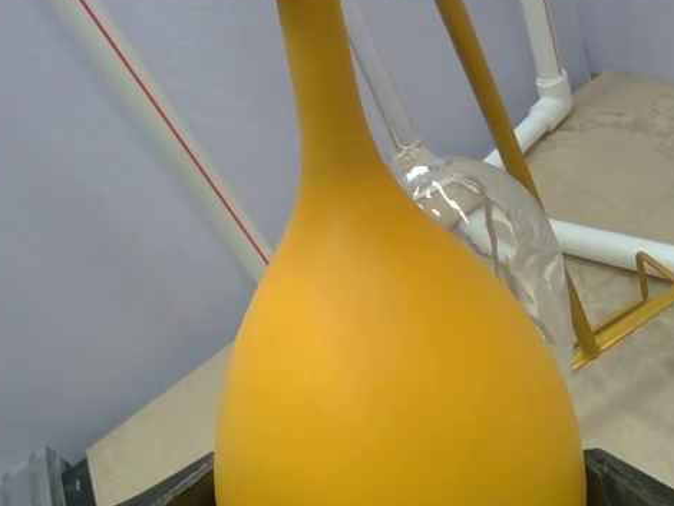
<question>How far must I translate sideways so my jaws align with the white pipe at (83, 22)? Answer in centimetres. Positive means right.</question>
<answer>-18.5</answer>
